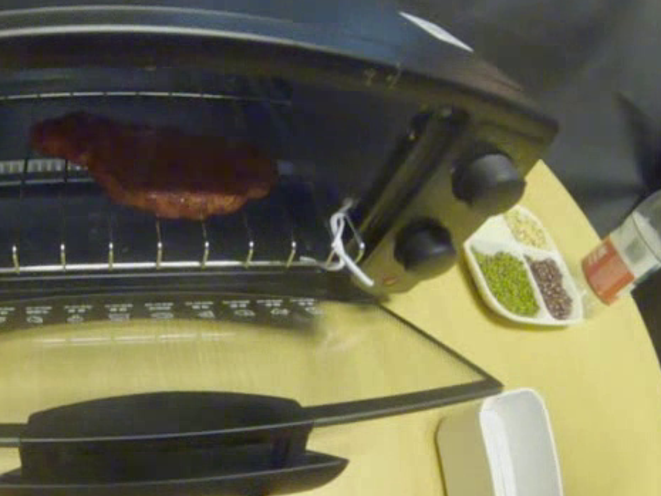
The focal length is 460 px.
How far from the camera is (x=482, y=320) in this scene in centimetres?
36.9

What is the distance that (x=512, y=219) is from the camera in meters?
0.468

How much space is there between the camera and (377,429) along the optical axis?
0.260 metres

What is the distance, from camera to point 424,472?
0.253 m

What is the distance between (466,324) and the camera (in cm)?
35.8
